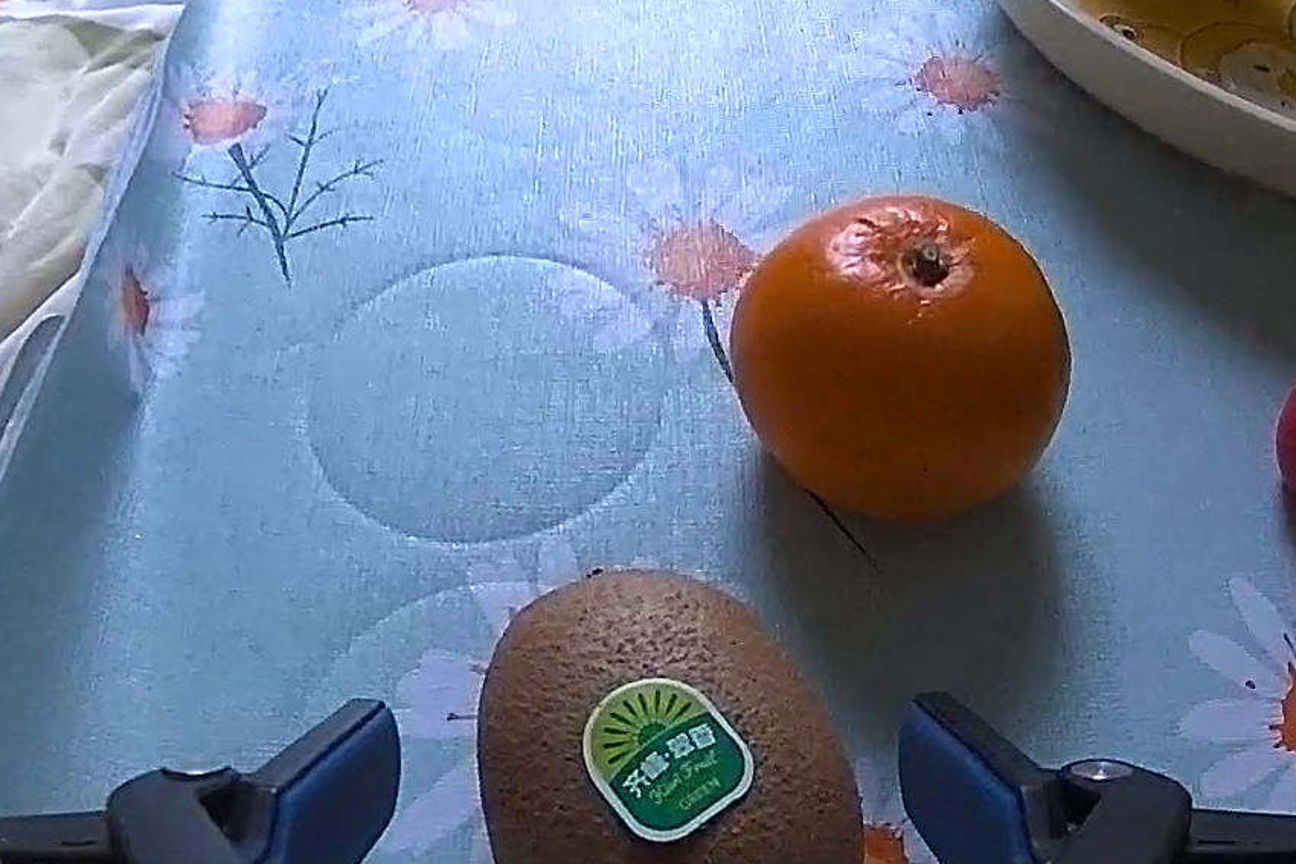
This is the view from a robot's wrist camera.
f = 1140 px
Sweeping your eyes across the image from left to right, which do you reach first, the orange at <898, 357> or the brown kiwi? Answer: The brown kiwi
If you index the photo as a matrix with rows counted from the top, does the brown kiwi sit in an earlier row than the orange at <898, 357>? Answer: No
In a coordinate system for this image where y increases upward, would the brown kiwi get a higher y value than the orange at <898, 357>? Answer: No
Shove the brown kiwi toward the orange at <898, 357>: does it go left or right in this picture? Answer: Right
